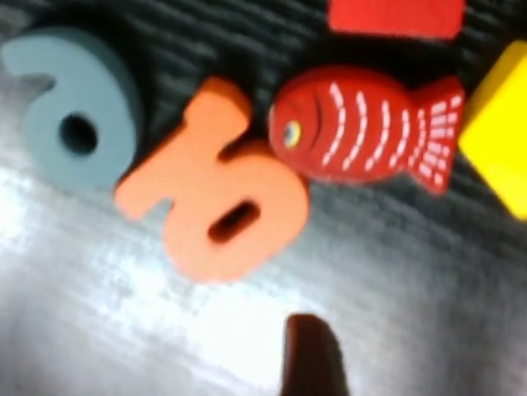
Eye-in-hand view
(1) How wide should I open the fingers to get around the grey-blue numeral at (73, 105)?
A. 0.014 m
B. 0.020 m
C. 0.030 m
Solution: C. 0.030 m
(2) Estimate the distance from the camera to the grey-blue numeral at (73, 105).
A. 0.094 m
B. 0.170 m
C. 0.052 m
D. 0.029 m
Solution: B. 0.170 m
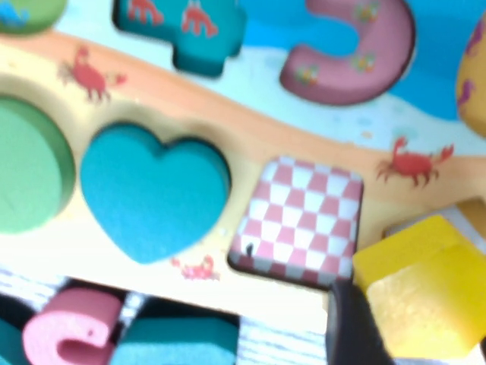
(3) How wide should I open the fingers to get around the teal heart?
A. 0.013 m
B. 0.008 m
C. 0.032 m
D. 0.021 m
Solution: C. 0.032 m
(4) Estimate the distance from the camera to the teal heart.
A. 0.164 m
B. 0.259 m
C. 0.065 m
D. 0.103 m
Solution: D. 0.103 m
